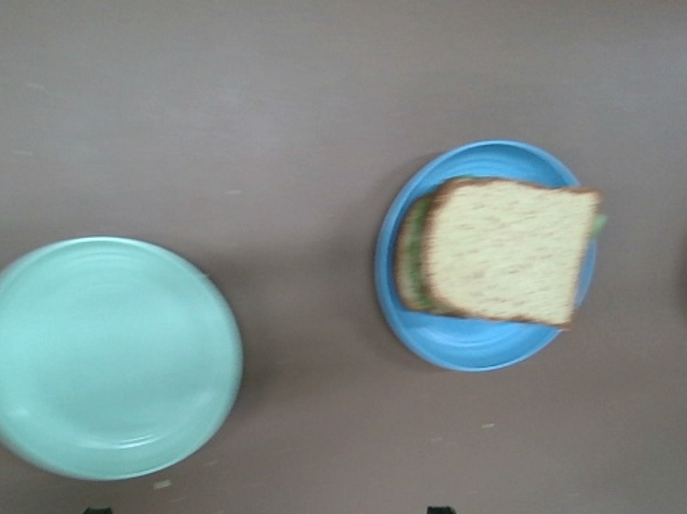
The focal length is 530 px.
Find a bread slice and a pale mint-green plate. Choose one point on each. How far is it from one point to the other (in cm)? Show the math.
Bread slice: at (502, 242), depth ≈ 42.1 cm
Pale mint-green plate: at (104, 356), depth ≈ 43.0 cm
Gap in the image plane ≈ 33.3 cm
Depth gap = 43.0 - 42.1 = 0.9 cm
Total distance = √(gap in the image plane² + depth gap²) = √(33.3² + 0.9²) = 33.3 cm
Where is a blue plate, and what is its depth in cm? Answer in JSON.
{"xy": [463, 345], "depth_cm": 48.6}
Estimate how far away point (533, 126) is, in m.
0.47
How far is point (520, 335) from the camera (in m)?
0.49
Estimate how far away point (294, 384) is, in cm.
47.7
